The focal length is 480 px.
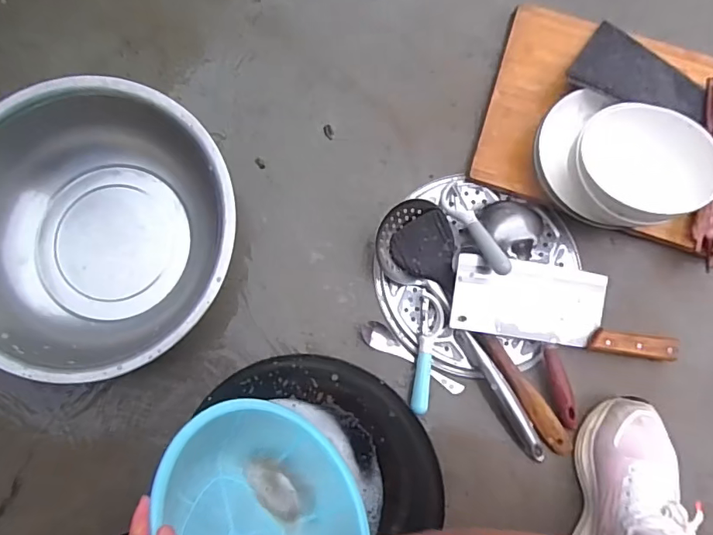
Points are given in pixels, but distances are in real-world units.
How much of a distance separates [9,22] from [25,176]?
0.909ft

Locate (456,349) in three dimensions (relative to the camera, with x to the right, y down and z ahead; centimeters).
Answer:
(13.6, 11.5, 69.5)

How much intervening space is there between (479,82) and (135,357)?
63.5 cm

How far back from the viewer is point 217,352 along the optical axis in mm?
659

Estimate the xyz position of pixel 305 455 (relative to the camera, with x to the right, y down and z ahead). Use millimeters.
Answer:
(-70, 250, 630)

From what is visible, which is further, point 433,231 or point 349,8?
point 349,8

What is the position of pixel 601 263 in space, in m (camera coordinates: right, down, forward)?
(0.342, -0.006, 0.741)

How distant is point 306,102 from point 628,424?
0.62 m

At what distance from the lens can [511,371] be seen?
68.1 centimetres

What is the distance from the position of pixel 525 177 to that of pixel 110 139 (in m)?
0.61

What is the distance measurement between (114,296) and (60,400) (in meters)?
0.16

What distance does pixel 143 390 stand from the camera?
2.050ft

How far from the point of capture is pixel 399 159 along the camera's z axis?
2.413 ft

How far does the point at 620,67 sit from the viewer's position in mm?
738

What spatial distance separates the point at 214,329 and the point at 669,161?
62.2 centimetres

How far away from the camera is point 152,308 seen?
0.65 m

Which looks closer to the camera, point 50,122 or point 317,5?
point 50,122

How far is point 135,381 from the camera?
623 millimetres

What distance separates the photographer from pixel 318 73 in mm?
757

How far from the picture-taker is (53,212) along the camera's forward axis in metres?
0.65
